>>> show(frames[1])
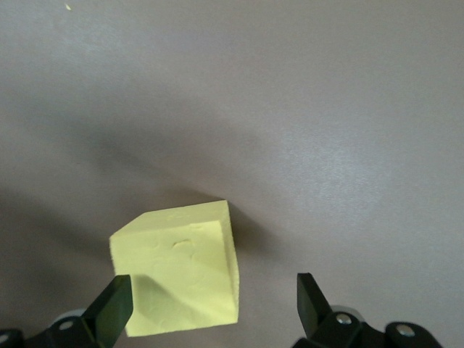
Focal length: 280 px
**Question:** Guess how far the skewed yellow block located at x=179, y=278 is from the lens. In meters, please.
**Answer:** Approximately 0.152 m

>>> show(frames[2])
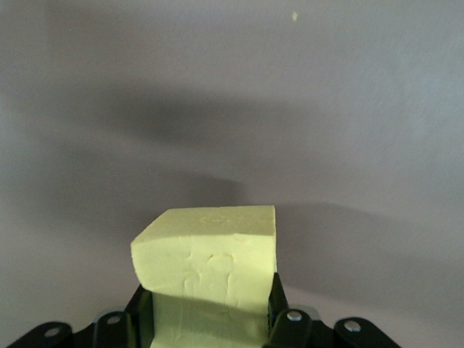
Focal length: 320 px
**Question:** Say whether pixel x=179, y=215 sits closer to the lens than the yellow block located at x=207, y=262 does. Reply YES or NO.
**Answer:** NO

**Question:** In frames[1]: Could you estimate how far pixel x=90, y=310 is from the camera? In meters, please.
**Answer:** Approximately 0.114 m

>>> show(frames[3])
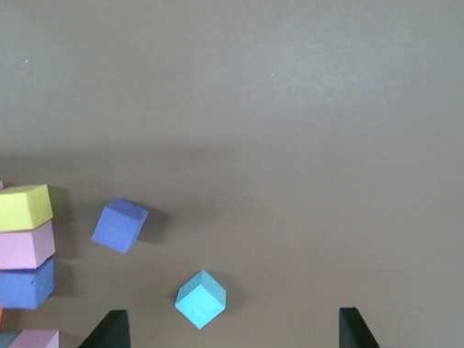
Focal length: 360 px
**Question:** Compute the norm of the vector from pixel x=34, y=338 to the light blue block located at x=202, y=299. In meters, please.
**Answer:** Approximately 0.326 m

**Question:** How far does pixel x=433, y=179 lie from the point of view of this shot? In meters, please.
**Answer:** Approximately 0.592 m

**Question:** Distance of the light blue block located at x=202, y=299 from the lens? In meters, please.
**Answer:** Approximately 0.587 m

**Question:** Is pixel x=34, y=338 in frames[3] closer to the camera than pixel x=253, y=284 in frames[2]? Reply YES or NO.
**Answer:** NO

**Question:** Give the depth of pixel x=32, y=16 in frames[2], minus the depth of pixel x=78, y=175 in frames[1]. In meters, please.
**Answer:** 0.052 m

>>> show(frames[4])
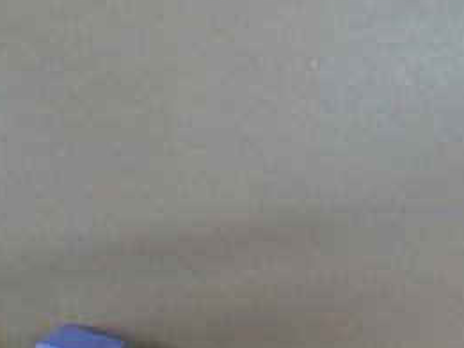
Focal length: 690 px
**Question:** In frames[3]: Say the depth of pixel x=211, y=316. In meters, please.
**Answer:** Approximately 0.593 m

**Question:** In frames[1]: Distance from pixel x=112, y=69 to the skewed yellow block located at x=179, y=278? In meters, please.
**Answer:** Approximately 0.149 m

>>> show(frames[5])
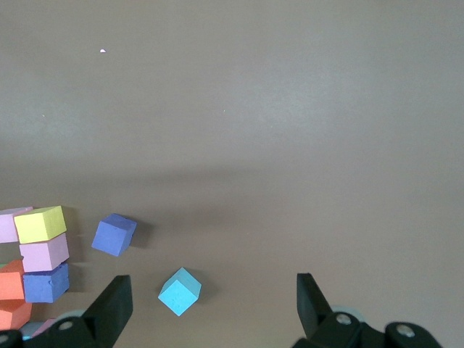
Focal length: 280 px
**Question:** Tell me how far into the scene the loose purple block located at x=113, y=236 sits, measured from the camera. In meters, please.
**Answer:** Approximately 0.561 m

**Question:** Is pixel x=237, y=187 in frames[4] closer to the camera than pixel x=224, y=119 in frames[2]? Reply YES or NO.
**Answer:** NO

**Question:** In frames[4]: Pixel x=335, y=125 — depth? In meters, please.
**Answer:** Approximately 0.602 m

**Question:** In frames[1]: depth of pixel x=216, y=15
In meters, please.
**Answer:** Approximately 0.192 m

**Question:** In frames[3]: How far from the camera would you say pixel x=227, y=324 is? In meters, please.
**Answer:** Approximately 0.659 m

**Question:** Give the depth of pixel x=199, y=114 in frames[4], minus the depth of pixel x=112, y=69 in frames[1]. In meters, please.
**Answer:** 0.423 m

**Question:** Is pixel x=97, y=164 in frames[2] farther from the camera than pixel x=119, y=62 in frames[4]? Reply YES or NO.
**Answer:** NO

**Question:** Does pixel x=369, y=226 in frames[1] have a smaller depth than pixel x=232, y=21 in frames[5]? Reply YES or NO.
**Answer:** YES

